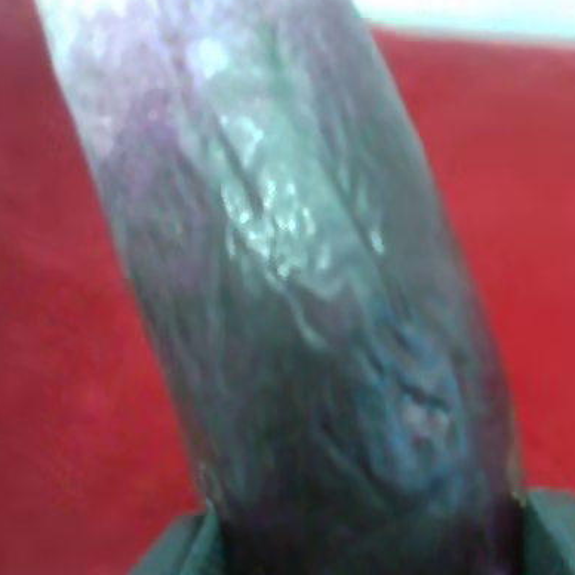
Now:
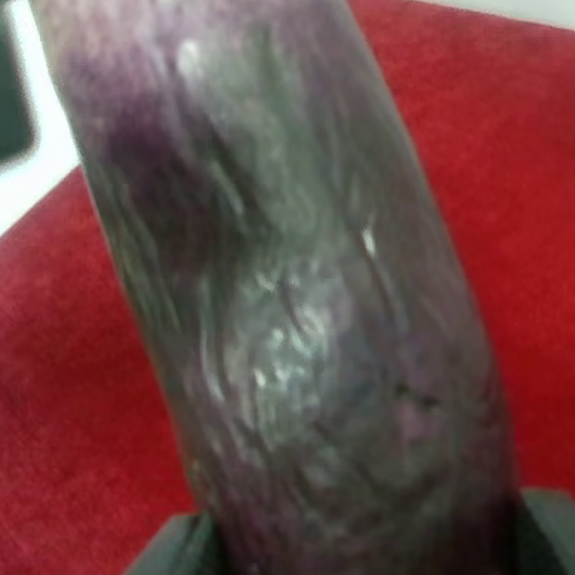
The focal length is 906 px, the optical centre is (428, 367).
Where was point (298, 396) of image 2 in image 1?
moved
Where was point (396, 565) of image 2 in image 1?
moved
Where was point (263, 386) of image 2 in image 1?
moved
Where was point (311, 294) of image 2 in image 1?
moved
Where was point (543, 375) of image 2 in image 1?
[72, 296]
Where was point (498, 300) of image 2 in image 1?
[27, 242]
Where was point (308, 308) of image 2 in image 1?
moved
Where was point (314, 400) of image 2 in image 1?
moved
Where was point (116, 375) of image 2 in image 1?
out of view
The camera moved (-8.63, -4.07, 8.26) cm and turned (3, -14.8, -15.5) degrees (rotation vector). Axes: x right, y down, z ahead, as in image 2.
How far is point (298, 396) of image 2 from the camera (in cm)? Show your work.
Same point in image 1: it moved, so can't triangulate
Estimated depth ≈ 9.4 cm
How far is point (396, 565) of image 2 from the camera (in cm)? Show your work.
Same point in image 1: it moved, so can't triangulate
Estimated depth ≈ 9.9 cm
